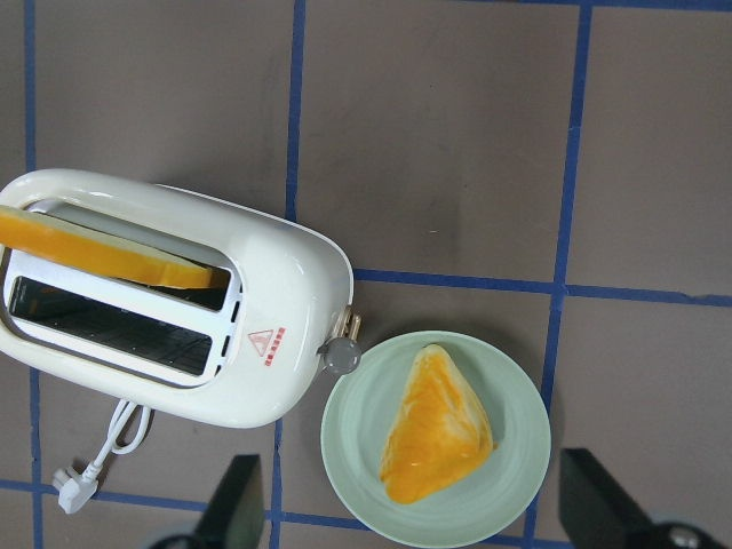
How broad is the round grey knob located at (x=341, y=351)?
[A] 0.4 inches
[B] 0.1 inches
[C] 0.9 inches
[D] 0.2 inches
C

